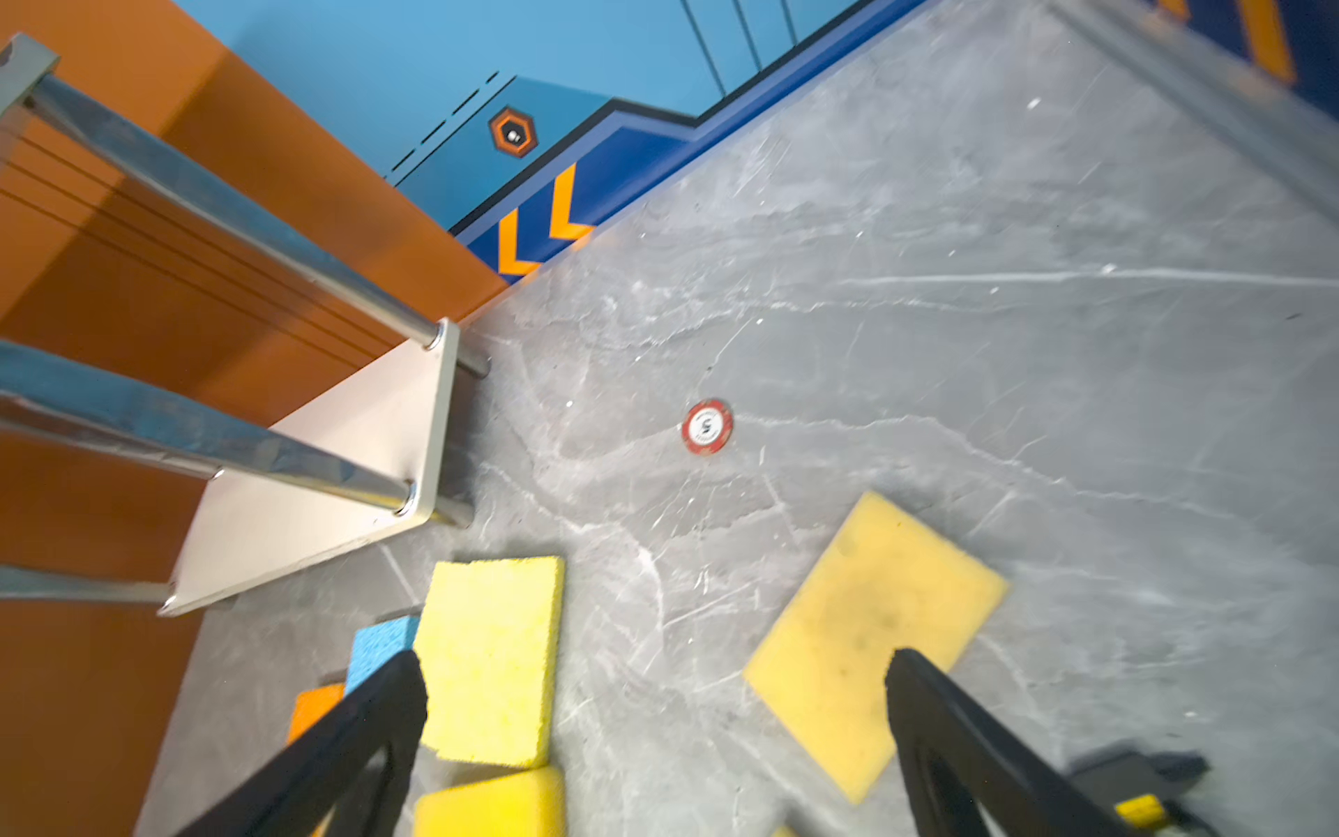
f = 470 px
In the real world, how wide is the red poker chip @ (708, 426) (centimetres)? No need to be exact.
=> 4 cm
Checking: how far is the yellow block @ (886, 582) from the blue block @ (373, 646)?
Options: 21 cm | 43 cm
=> 43 cm
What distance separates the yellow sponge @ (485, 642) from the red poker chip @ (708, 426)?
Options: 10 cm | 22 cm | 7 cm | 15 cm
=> 22 cm
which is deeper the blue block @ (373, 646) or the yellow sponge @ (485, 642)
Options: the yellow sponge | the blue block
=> the blue block
